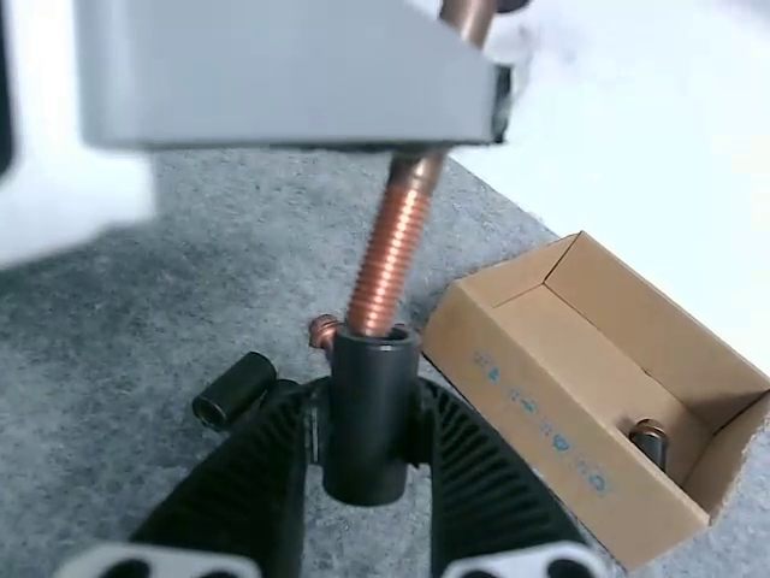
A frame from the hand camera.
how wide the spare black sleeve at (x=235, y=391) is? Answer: 2 cm
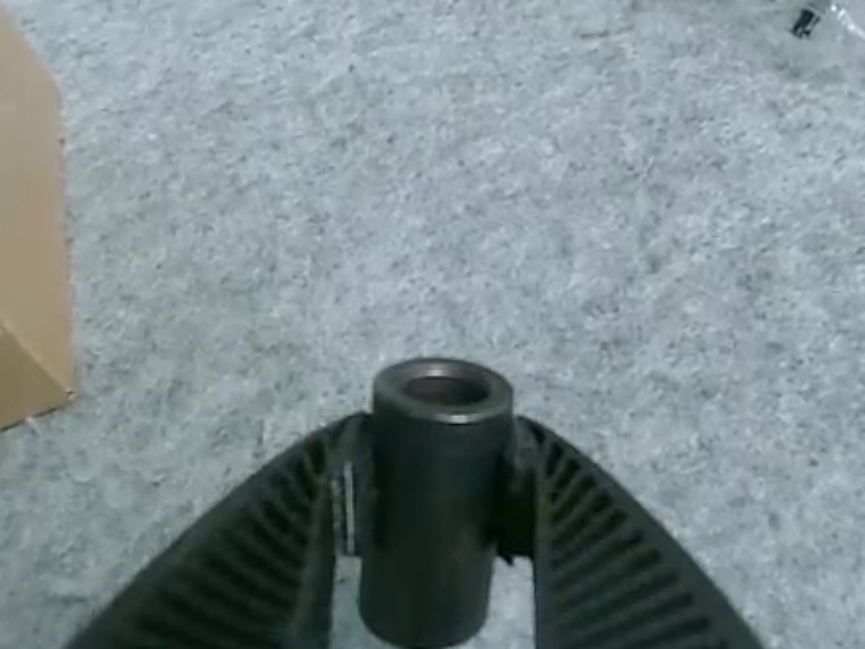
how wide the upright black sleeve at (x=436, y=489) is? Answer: 2 cm
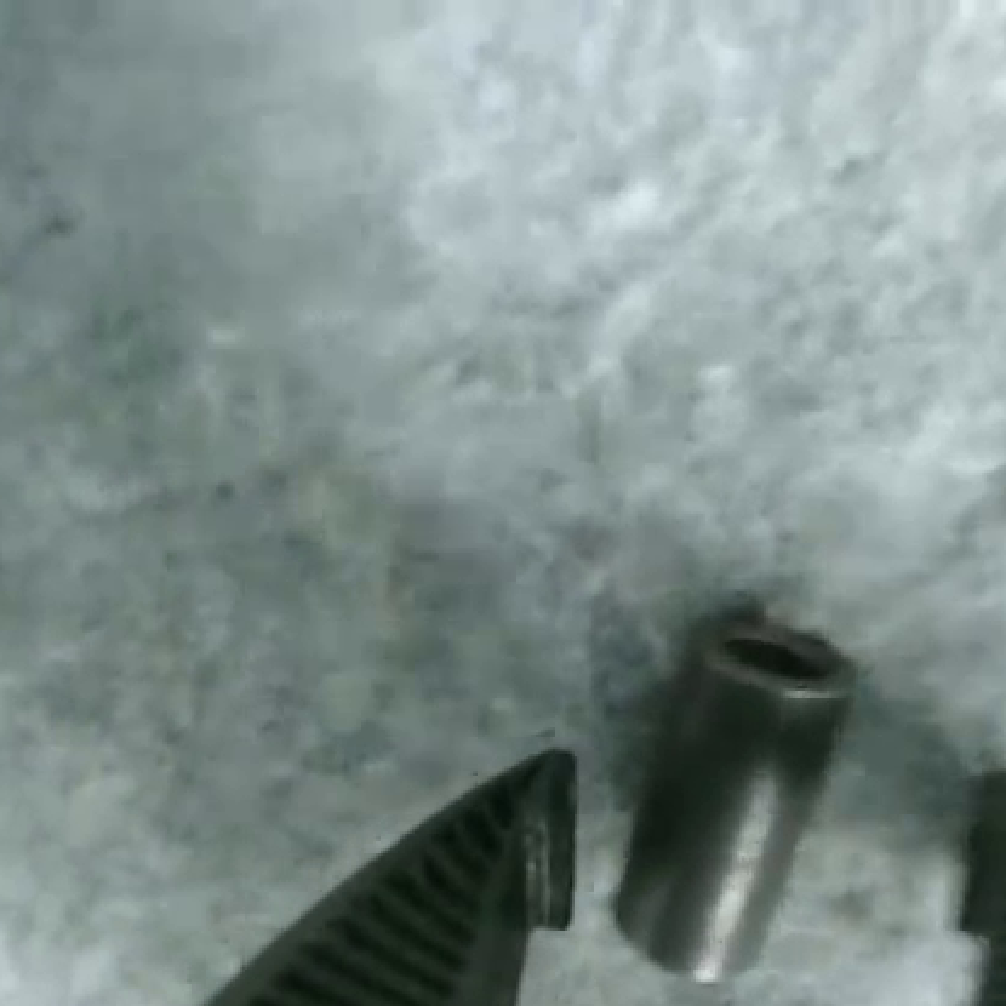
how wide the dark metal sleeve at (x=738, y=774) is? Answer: 2 cm
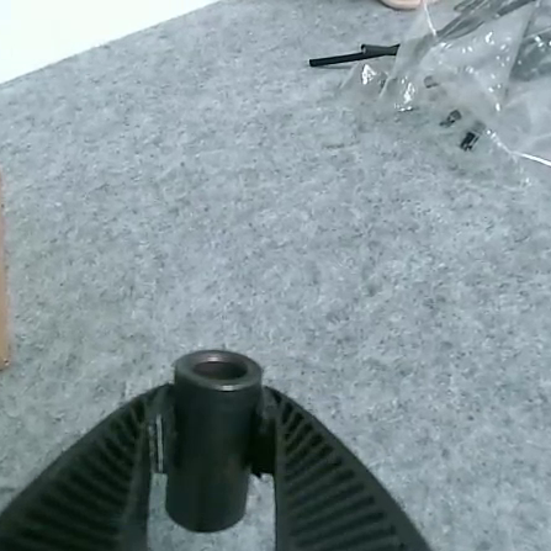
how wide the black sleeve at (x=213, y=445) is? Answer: 2 cm
